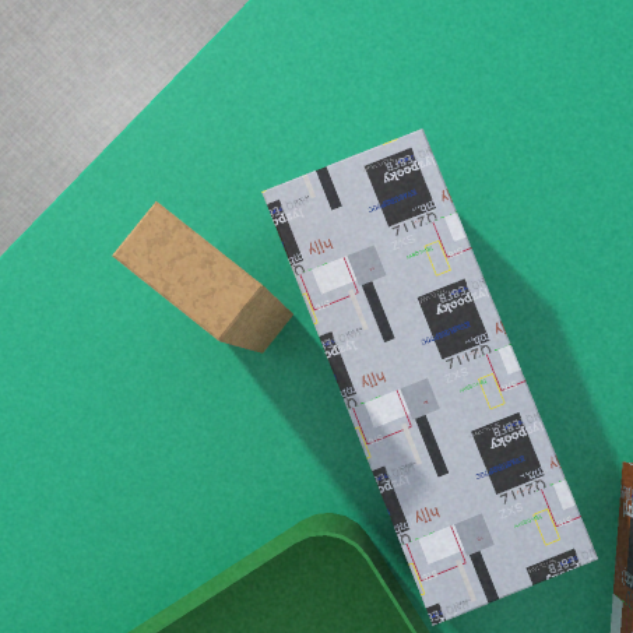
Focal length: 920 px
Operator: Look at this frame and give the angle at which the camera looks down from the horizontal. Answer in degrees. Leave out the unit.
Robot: 85
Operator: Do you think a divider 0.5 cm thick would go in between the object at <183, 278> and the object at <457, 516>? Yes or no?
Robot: Yes.
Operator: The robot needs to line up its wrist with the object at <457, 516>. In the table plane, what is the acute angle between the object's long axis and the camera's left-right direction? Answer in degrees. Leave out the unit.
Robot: 69
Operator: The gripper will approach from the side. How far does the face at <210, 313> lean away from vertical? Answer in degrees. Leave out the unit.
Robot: 90
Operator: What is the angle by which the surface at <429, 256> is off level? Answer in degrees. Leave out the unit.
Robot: 0
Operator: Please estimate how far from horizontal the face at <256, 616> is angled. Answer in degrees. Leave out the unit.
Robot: 0
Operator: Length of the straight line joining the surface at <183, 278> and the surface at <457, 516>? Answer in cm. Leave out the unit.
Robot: 14.1
